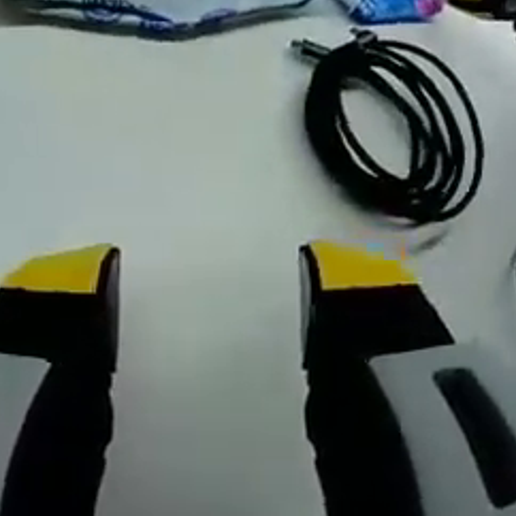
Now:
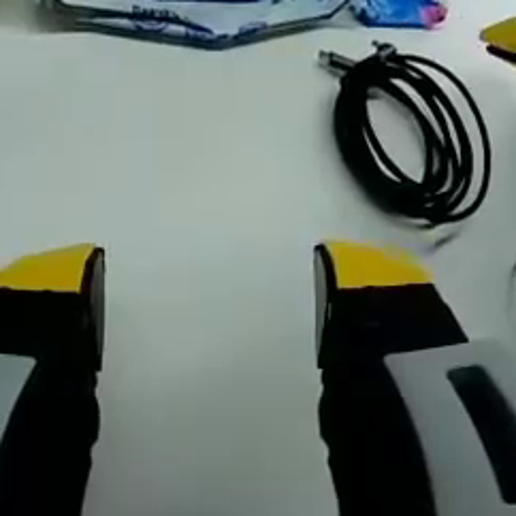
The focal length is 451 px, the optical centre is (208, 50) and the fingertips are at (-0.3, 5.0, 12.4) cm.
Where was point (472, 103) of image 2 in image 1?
[462, 91]
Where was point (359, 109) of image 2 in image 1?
[332, 100]
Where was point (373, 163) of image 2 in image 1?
[348, 157]
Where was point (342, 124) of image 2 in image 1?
[314, 116]
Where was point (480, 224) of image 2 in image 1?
[471, 220]
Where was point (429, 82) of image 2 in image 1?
[414, 69]
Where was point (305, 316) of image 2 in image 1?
[291, 317]
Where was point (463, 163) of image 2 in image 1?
[453, 155]
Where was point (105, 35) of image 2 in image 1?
[57, 27]
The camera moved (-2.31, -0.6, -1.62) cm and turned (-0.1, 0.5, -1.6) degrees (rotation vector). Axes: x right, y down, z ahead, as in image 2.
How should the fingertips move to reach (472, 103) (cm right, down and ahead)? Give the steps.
Same point in image 1: (462, 91)
Lens distortion: too large to triangulate
Estimated depth ≈ 29.0 cm
Right of the camera ≈ 19.4 cm
Down from the camera ≈ 3.9 cm
From the fingertips = (right, down, depth) − fingertips = (19.4, 3.9, 29.0) − (-0.3, 5.0, 12.4) = (19.7, -1.1, 16.6) cm
Between the fingers? no
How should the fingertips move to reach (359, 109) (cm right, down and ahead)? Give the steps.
Same point in image 1: (332, 100)
Lens distortion: too large to triangulate
Estimated depth ≈ 23.8 cm
Right of the camera ≈ 8.3 cm
Down from the camera ≈ 3.3 cm
From the fingertips = (right, down, depth) − fingertips = (8.3, 3.3, 23.8) − (-0.3, 5.0, 12.4) = (8.6, -1.7, 11.4) cm
Between the fingers? no
